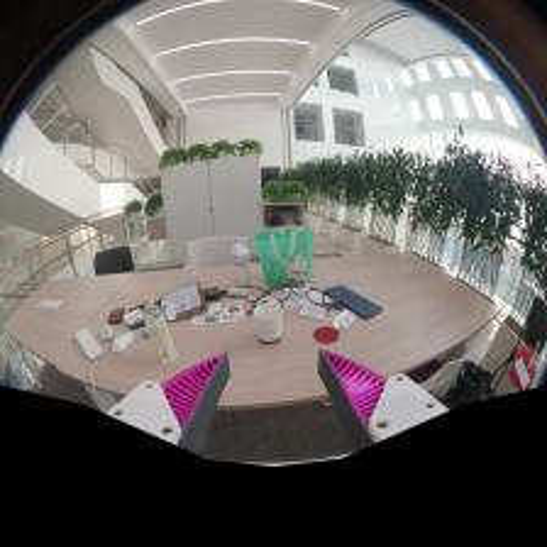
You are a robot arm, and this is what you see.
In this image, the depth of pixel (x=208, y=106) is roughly 699 cm.
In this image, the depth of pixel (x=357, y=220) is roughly 381 cm.
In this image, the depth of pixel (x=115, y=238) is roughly 430 cm.
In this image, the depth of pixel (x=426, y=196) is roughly 210 cm.
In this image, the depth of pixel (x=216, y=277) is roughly 119 cm.
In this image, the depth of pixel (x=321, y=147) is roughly 830 cm.
